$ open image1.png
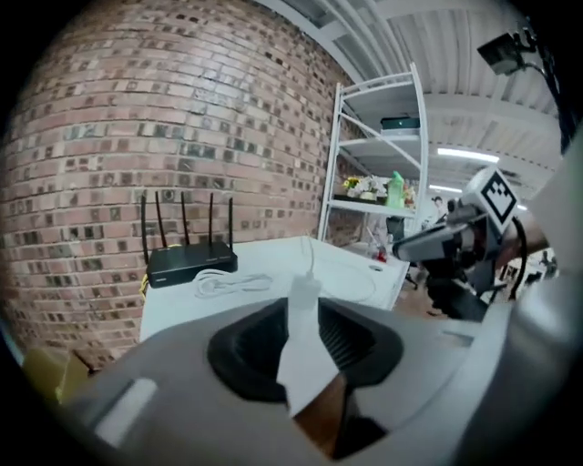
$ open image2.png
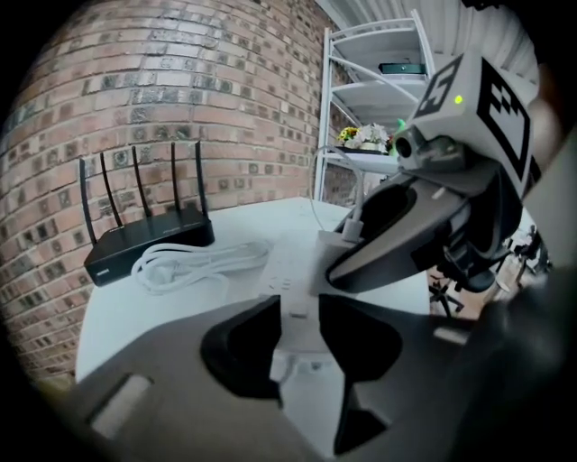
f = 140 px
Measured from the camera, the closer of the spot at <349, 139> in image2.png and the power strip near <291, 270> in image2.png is the power strip near <291, 270> in image2.png.
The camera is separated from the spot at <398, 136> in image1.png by 539 mm.
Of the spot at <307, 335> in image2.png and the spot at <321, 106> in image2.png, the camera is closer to the spot at <307, 335> in image2.png.
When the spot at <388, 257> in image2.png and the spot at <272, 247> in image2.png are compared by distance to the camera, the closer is the spot at <388, 257> in image2.png.
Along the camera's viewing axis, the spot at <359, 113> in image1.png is 871 mm out.
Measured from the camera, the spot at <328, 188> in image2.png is 944 mm away.
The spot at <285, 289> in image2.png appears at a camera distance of 126 mm.
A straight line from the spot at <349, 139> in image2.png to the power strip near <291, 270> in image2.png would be 810 mm long.
